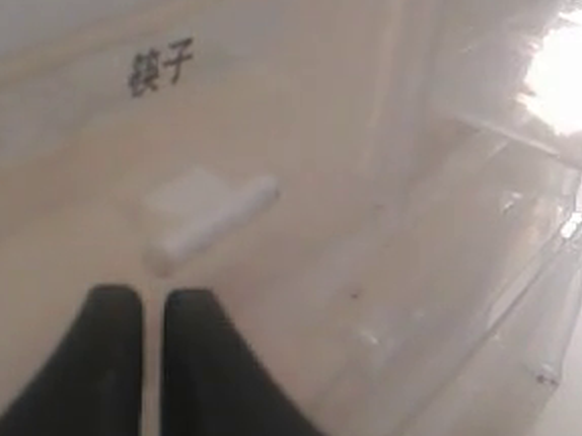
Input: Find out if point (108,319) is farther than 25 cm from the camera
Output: No.
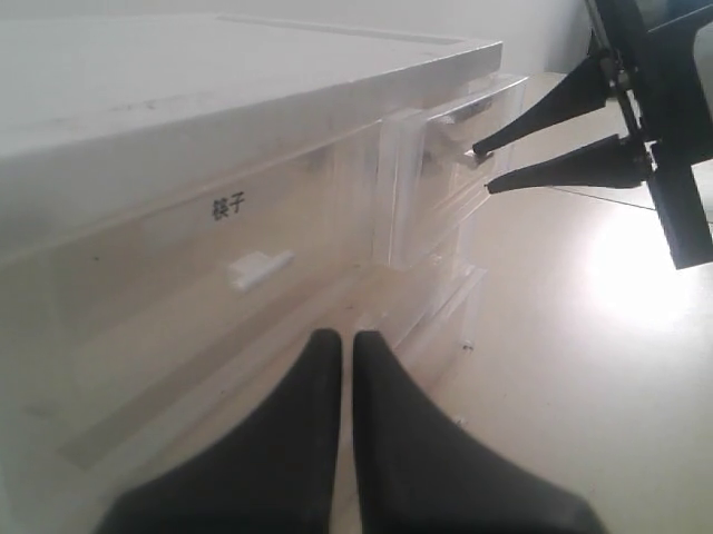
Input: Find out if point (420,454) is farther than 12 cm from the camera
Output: No.
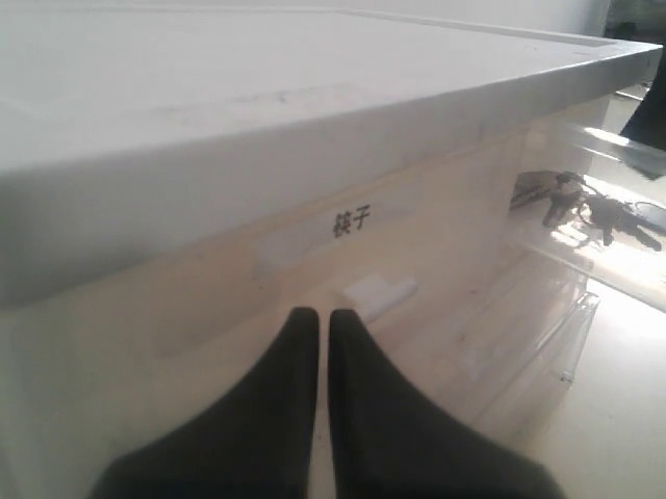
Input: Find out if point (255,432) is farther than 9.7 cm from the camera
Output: No.
